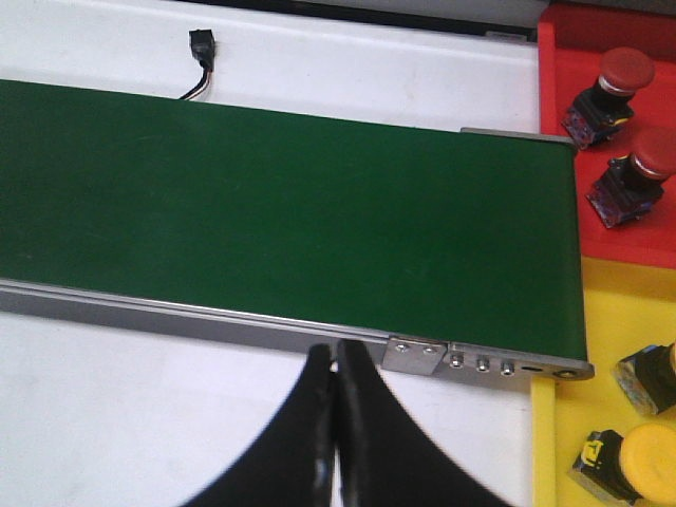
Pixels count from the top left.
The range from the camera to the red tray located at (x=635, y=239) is 0.392 m.
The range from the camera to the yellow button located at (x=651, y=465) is 0.255 m.
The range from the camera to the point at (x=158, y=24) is 0.502 m.
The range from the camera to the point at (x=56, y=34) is 0.497 m.
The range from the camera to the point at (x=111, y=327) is 0.367 m.
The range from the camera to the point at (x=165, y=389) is 0.348 m.
